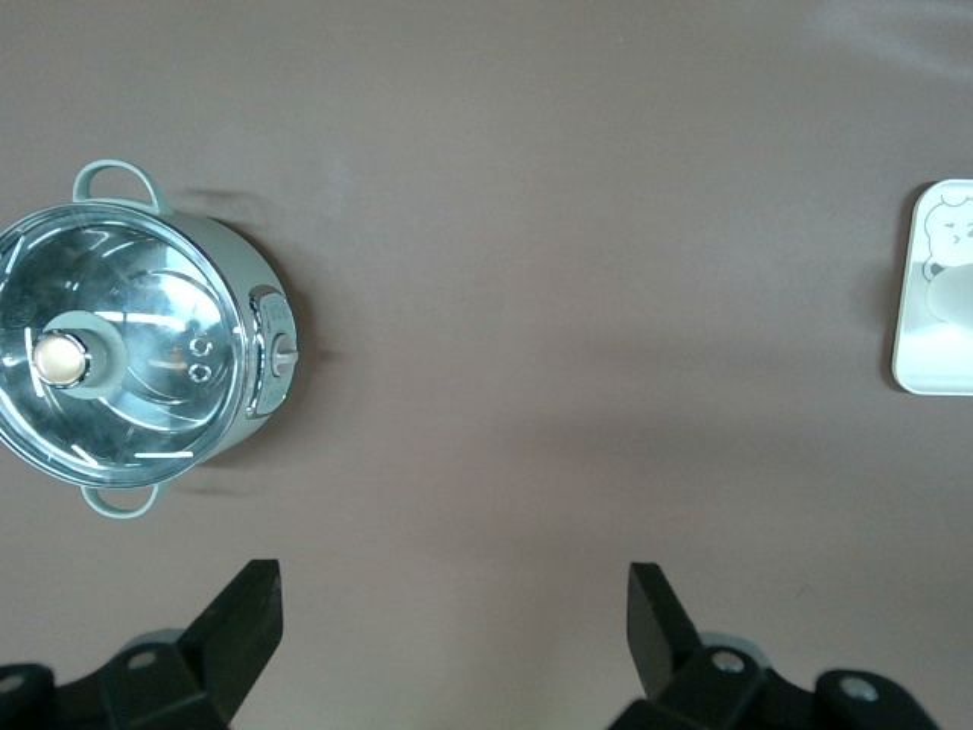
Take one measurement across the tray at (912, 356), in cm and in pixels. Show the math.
Actual span ≈ 21.7 cm
Opposite edges: (931, 186), (931, 394)
Span in the image = 394 − 186 = 208 px
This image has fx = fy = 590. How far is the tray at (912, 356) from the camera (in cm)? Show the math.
Distance from the camera = focal length × actual span / span in the image = 590 × 21.7 / 208 = 61.6 cm
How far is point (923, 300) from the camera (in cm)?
61.5
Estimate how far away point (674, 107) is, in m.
0.588
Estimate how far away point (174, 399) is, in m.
0.579
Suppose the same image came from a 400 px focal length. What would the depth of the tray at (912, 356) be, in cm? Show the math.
Distance from the camera = focal length × actual span / span in the image = 400 × 21.7 / 208 = 41.7 cm
